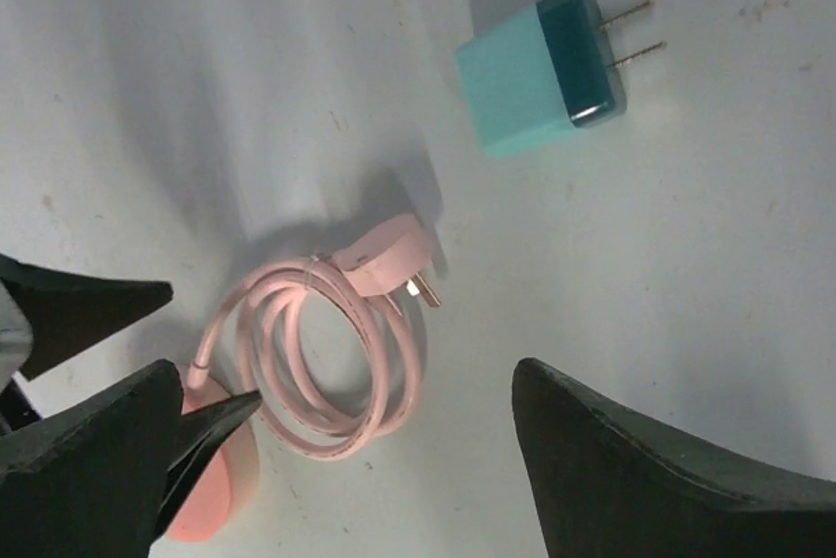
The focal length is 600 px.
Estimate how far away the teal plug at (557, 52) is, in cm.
18.2
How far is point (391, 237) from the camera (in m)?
0.244
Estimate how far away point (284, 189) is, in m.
0.286
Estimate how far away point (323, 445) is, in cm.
30.7
